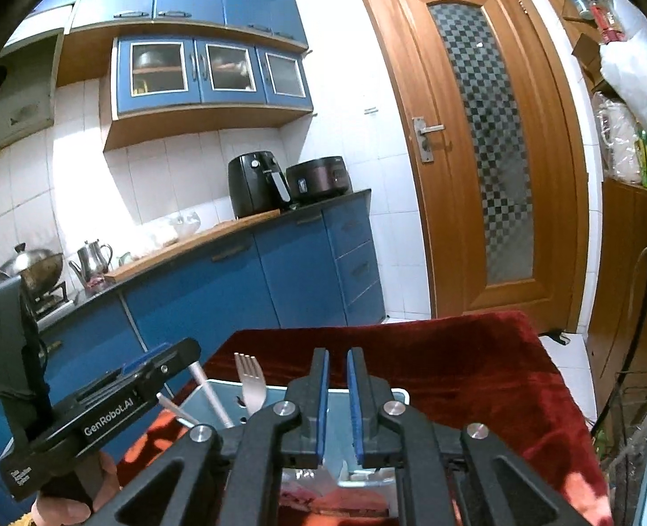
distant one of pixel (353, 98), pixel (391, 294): Pixel (391, 294)
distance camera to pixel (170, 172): 1097mm
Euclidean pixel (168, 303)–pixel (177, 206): 669mm
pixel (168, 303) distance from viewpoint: 650mm
